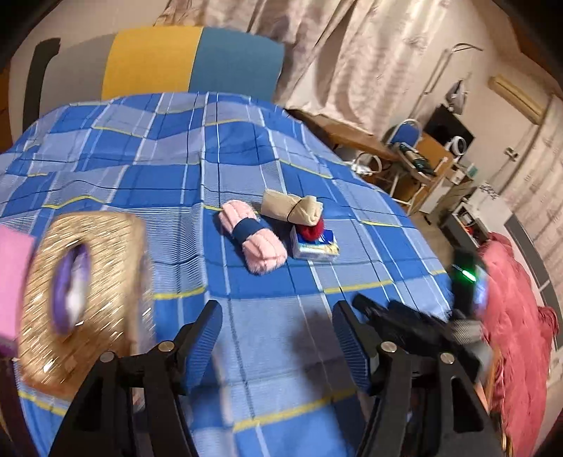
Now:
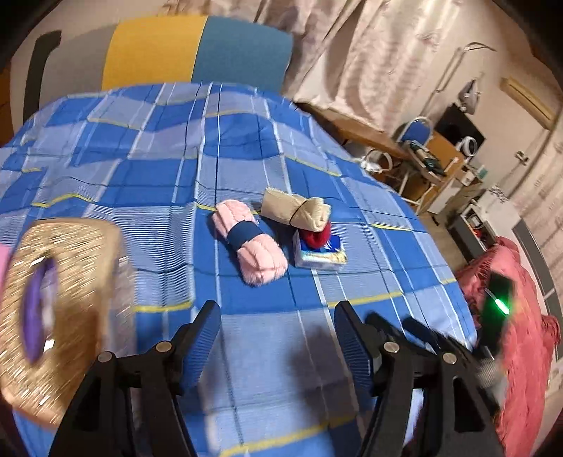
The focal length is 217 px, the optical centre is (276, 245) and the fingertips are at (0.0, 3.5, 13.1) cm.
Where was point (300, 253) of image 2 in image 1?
[297, 246]
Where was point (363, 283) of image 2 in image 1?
[356, 272]
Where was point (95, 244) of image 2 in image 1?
[125, 232]
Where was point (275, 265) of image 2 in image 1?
[277, 254]
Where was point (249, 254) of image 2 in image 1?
[254, 246]
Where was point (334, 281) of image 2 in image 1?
[328, 270]
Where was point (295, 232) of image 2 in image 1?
[292, 227]
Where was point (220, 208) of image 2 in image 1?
[225, 207]
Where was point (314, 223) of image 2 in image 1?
[309, 218]
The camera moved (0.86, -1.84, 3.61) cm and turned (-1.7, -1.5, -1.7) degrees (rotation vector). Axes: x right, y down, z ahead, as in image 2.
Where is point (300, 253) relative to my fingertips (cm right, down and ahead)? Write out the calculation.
Match in image 1: (297, 246)
Lens distortion: small
With the camera's turn undone = (297, 246) rotated by (1.7, 1.5, 1.7) degrees = (303, 240)
Shift in y = 240 − 253 = -13 px
Pixels from centre = 240 − 245 = -5 px
Depth = (focal length × move down − pixels from centre × move ahead) ÷ shift = (217 × (-1.84) − (-5) × 3.61) ÷ (-13) = (-399.28 − (-18.05)) ÷ (-13) = -381.23 ÷ (-13) = 29.3 cm
Right of the camera = (x − centre x) × depth ÷ focal length = (300 − 276) × 29.3 ÷ 217 = 3.2 cm
Down from the camera = (y − centre y) × depth ÷ focal length = (253 − 245) × 29.3 ÷ 217 = 1.1 cm
Offset = (right, down, depth) − fingertips = (3.2, 1.1, 29.3) − (0.0, 3.5, 13.1) = (3.2, -2.4, 16.2) cm
Would closing now pinch that exact spot? no
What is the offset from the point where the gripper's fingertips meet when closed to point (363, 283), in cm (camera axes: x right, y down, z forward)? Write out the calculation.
Match in image 1: (356, 272)
Lens distortion: small
With the camera's turn undone = (356, 272) rotated by (1.7, 1.5, 1.7) degrees = (361, 268)
Shift in y = 268 − 283 = -15 px
Pixels from centre = 268 − 245 = 23 px
Depth = (focal length × move down − pixels from centre × move ahead) ÷ shift = (217 × (-1.84) − 23 × 3.61) ÷ (-15) = (-399.28 − 83.03) ÷ (-15) = -482.31 ÷ (-15) = 32.2 cm
Right of the camera ≈ 13.8 cm
Down from the camera ≈ 6.0 cm
Offset = (right, down, depth) − fingertips = (13.8, 6.0, 32.2) − (0.0, 3.5, 13.1) = (13.8, 2.5, 19.1) cm
Would closing now pinch that exact spot? no
